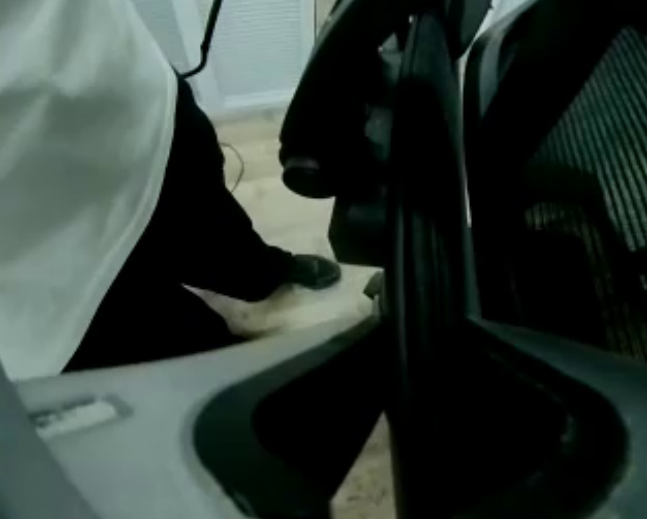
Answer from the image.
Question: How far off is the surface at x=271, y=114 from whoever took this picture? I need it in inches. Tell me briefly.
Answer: Seen from the camera, the surface at x=271, y=114 lies at a depth of 61.4 in.

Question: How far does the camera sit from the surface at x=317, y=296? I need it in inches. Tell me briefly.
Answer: Relative to the camera, the surface at x=317, y=296 sits at a depth of 49.9 in.

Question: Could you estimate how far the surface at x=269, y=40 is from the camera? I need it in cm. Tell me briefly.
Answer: In this image, the depth of the surface at x=269, y=40 is roughly 116.7 cm.

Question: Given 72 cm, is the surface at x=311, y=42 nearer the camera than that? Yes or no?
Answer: no

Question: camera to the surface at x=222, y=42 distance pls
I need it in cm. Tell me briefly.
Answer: The range from the camera to the surface at x=222, y=42 is 113.8 cm.

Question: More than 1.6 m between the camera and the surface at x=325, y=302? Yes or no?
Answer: no

